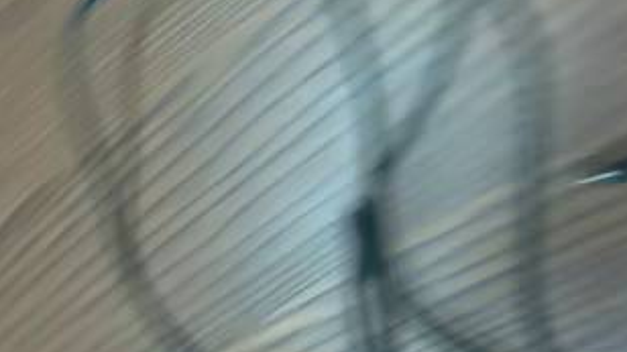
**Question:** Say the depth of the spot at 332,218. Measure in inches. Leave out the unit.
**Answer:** 12.1

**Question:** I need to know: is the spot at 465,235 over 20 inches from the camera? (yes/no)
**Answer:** No

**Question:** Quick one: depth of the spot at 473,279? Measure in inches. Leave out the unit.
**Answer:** 11.6

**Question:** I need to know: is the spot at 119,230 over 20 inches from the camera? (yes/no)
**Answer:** No

